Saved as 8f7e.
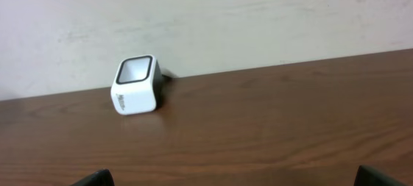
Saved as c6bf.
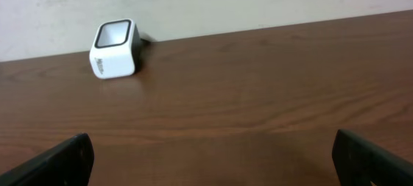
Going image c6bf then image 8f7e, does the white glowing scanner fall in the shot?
Yes
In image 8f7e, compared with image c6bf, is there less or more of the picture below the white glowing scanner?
Less
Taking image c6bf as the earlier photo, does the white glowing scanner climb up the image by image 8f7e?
No
